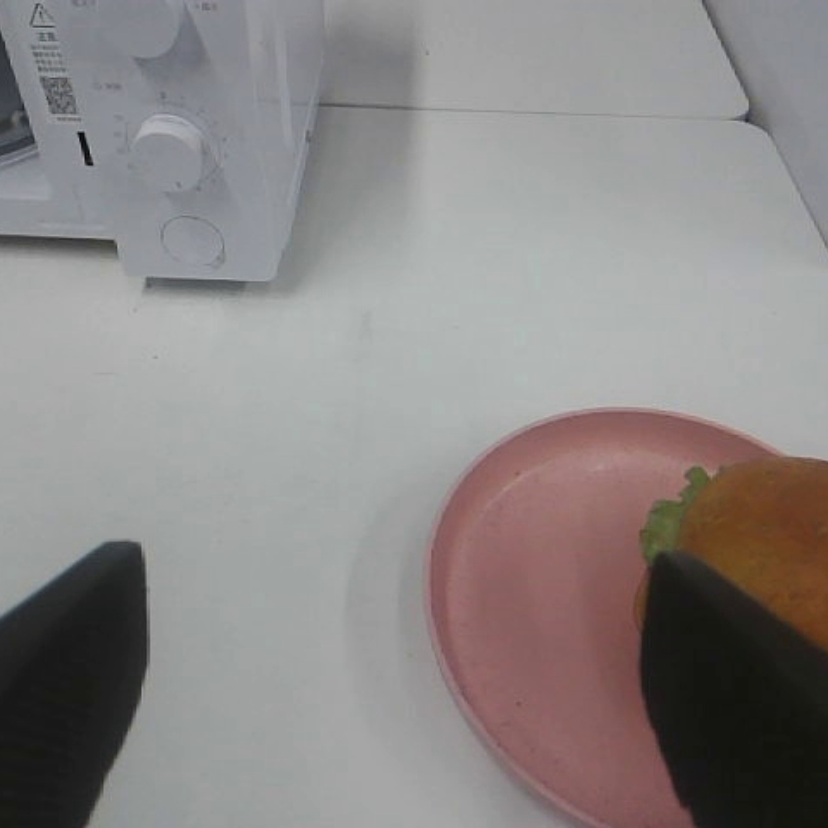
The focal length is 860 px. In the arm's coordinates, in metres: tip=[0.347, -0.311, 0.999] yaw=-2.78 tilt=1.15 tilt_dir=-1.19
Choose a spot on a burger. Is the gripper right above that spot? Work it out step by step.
Burger: at (815, 549)
Going straight down, the gripper lands: below the image
Offset right in the image ≈ 0.123 m
Offset up in the image ≈ 0.087 m
Image right, in the arm's axes = (cos(yaw), sin(yaw)) = (cos(-2.78), sin(-2.78)) = (-0.935, -0.354)
Image up, in the arm's axes = (-sin(yaw), cos(yaw)) = (0.354, -0.935)
Move = offset right · image right + offset up · image up = 0.123 · (-0.935, -0.354) + 0.087 · (0.354, -0.935) = (-0.084, -0.125) m
New position = tip + move = (0.347, -0.311) + (-0.084, -0.125) = (0.263, -0.436) m
Distance to move = √((-0.084)² + (-0.125)²) = 0.151 m
Lined up (within 0.02 m)? 0.151 ≥ 0.02, so no
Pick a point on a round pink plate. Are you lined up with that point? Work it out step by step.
Round pink plate: at (542, 597)
Going straight down, the gripper lands: below the image
Offset right in the image ≈ 0.056 m
Offset up in the image ≈ 0.136 m
Image right, in the arm's axes = (cos(yaw), sin(yaw)) = (cos(-2.78), sin(-2.78)) = (-0.935, -0.354)
Image up, in the arm's axes = (-sin(yaw), cos(yaw)) = (0.354, -0.935)
Move = offset right · image right + offset up · image up = 0.056 · (-0.935, -0.354) + 0.136 · (0.354, -0.935) = (-0.004, -0.147) m
New position = tip + move = (0.347, -0.311) + (-0.004, -0.147) = (0.343, -0.458) m
Distance to move = √((-0.004)² + (-0.147)²) = 0.147 m
Lined up (within 0.02 m)? 0.147 ≥ 0.02, so no
